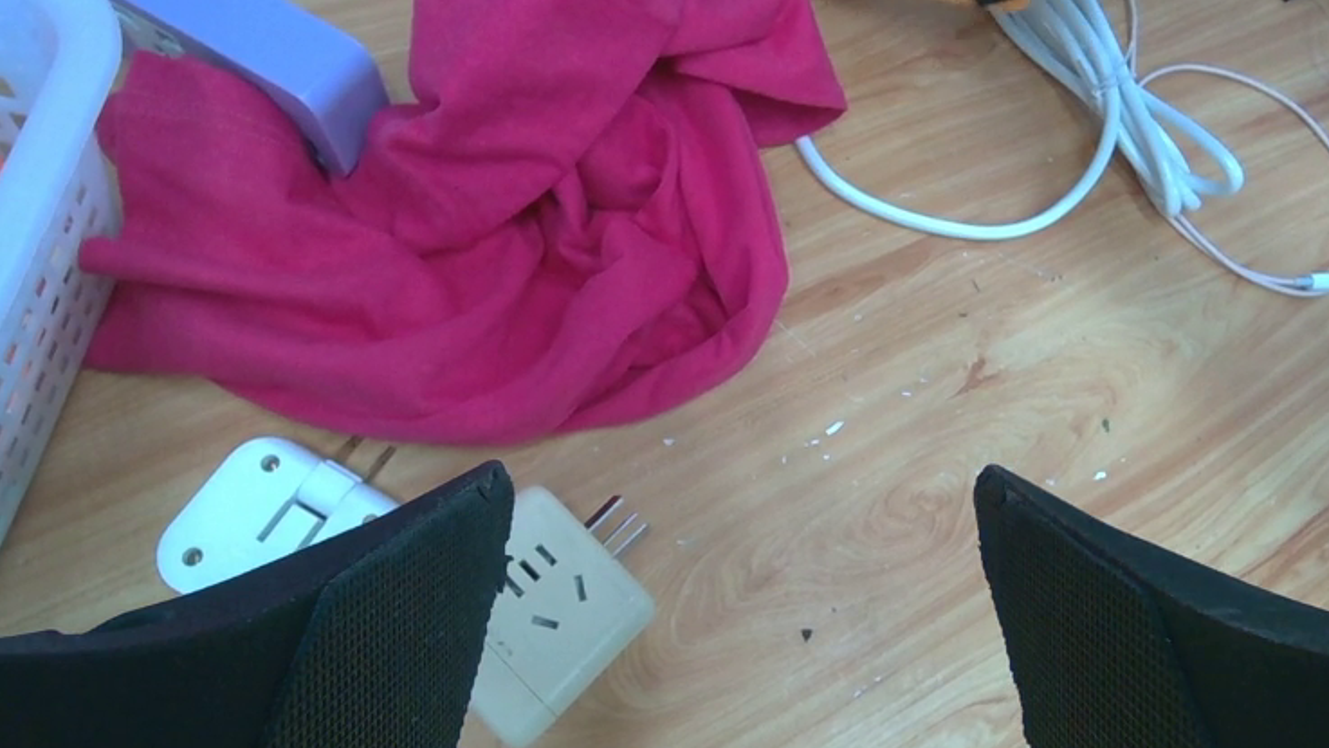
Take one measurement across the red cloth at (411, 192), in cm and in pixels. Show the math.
Real size ≈ 22.3 cm
Endpoints: (119, 192), (769, 192)
Size in pixels = 769 - 119 = 650 px
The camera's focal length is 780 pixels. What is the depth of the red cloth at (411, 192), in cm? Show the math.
Distance = focal length × real size / size in pixels = 780 × 22.3 / 650 = 26.8 cm
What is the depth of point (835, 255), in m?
0.36
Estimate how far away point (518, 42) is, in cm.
25.8
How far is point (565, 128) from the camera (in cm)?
28.2
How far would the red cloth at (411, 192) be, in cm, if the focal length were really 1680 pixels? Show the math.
Distance = focal length × real size / size in pixels = 1680 × 22.3 / 650 = 57.6 cm
